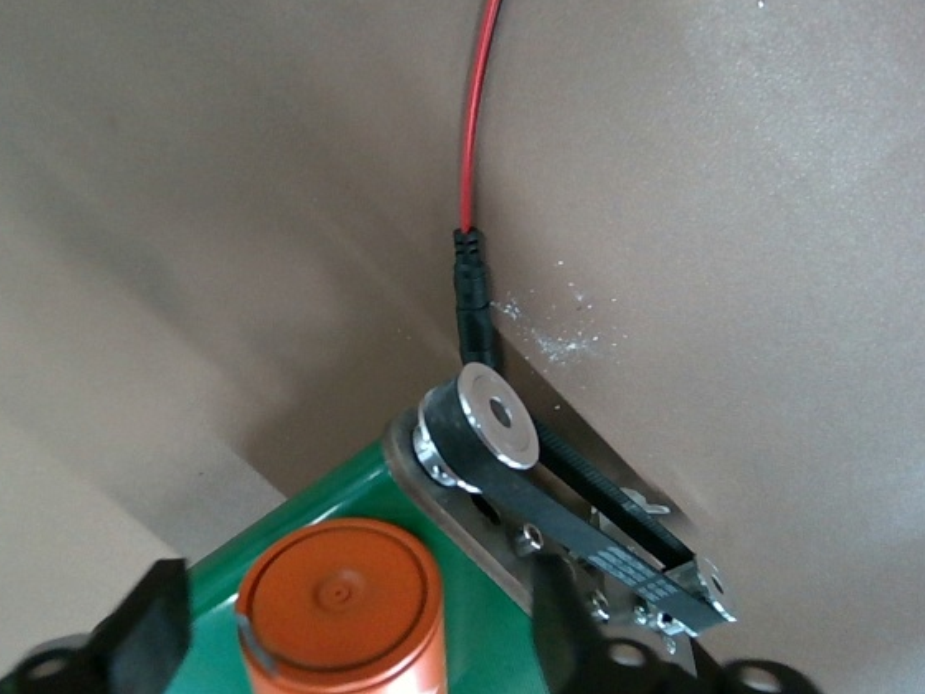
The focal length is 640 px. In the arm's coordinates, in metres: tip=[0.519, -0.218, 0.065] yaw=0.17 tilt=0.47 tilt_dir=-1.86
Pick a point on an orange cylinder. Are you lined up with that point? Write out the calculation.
Orange cylinder: pixel (346, 613)
Spot straight below the gripper: (363, 576)
Gap right in the picture ≈ -0.001 m
Gap up in the picture ≈ 0.002 m
Picture right, in the arm's axes = (cos(yaw), sin(yaw)) = (cos(0.17), sin(0.17)) = (0.986, 0.169)
Picture up, in the arm's axes = (-sin(yaw), cos(yaw)) = (-0.169, 0.986)
Move = gap right * picture right + gap up * picture up = -0.001 * (0.986, 0.169) + 0.002 * (-0.169, 0.986) = (-0.001, 0.002) m
New position = tip + move = (0.519, -0.218) + (-0.001, 0.002) = (0.518, -0.216) m
Length of the move = sqrt((-0.001)^2 + 0.002^2) = 0.002 m
Lined up (within 0.02 m)? 0.002 < 0.02, so yes
